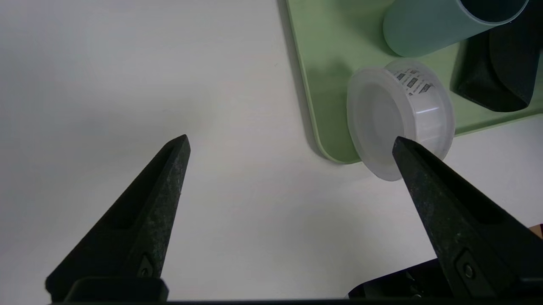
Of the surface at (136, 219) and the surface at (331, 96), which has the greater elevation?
the surface at (136, 219)

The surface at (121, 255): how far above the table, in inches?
8.4 in

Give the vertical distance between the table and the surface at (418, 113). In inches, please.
4.0 in

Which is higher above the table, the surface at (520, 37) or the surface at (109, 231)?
the surface at (109, 231)

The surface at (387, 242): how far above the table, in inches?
0.0 in

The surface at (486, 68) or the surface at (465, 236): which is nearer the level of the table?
the surface at (486, 68)

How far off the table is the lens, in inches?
11.2 in

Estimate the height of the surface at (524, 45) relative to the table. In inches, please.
1.6 in

